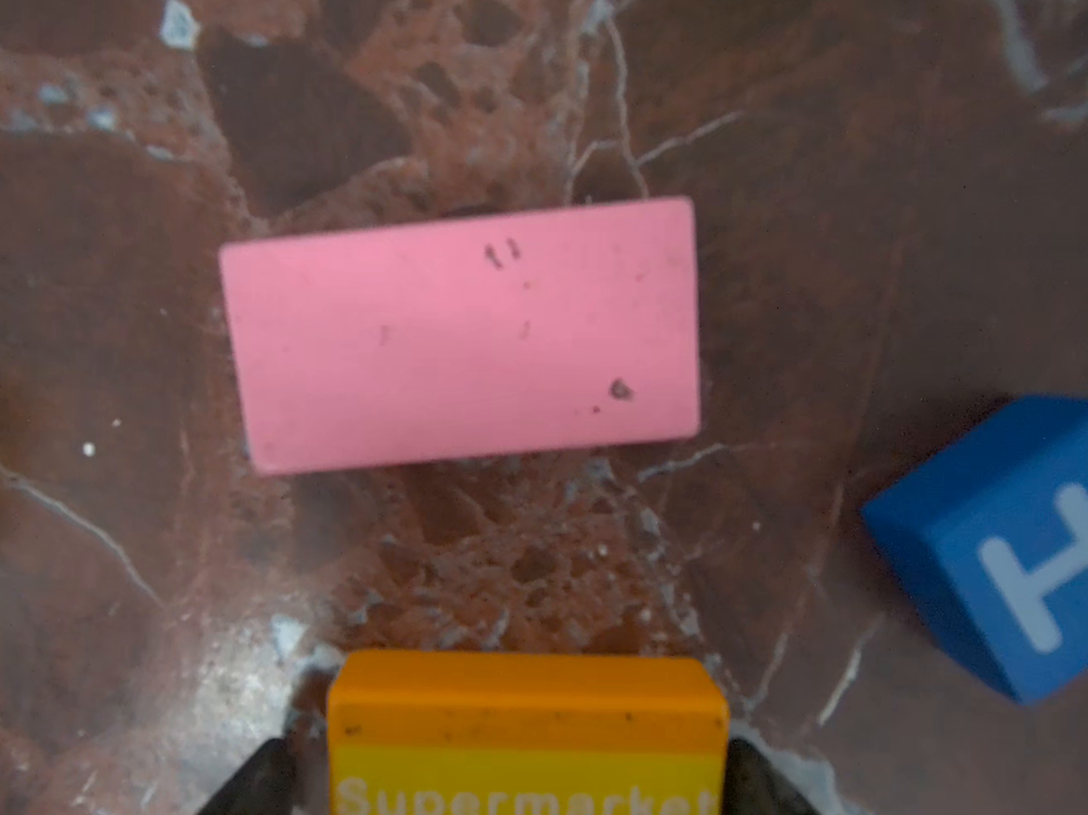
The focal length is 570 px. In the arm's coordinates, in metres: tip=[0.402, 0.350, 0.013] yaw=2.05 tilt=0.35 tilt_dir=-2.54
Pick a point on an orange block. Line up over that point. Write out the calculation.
Orange block: at (523, 770)
Going straight down, the gripper lands at: (493, 763)
Offset right in the image ≈ 0.005 m
Offset up in the image ≈ 0.008 m
Image right, in the arm's axes = (cos(yaw), sin(yaw)) = (cos(2.05), sin(2.05)) = (-0.461, 0.887)
Image up, in the arm's axes = (-sin(yaw), cos(yaw)) = (-0.887, -0.461)
Move = offset right × image right + offset up × image up = 0.005 × (-0.461, 0.887) + 0.008 × (-0.887, -0.461) = (-0.009, 0.001) m
Goal = tip + move = (0.402, 0.350) + (-0.009, 0.001) = (0.393, 0.351) m
Length of the move = √((-0.009)² + 0.001²) = 0.009 m
Already lined up (within 0.02 m)? 0.009 < 0.02, so yes
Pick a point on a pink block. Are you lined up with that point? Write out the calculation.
Pink block: at (462, 333)
Going straight down, the gripper lands at: (493, 763)
Offset right in the image ≈ -0.003 m
Offset up in the image ≈ 0.066 m
Image right, in the arm's axes = (cos(yaw), sin(yaw)) = (cos(2.05), sin(2.05)) = (-0.461, 0.887)
Image up, in the arm's axes = (-sin(yaw), cos(yaw)) = (-0.887, -0.461)
Move = offset right × image right + offset up × image up = -0.003 × (-0.461, 0.887) + 0.066 × (-0.887, -0.461) = (-0.057, -0.033) m
Goal = tip + move = (0.402, 0.350) + (-0.057, -0.033) = (0.345, 0.317) m
Length of the move = √((-0.057)² + (-0.033)²) = 0.066 m
Lined up (within 0.02 m)? 0.066 ≥ 0.02, so no
